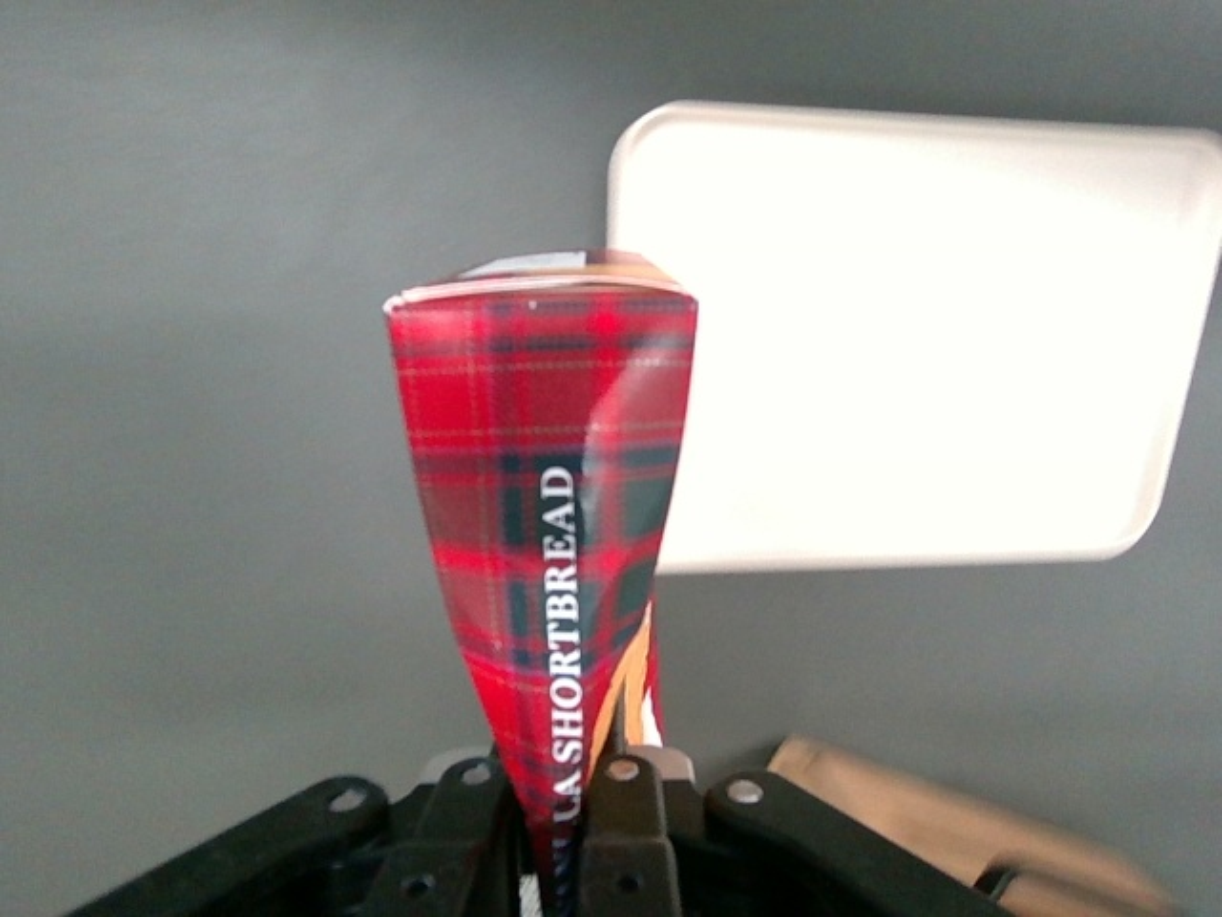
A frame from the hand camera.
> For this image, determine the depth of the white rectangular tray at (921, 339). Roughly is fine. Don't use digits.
Four hundred thirty-seven millimetres.
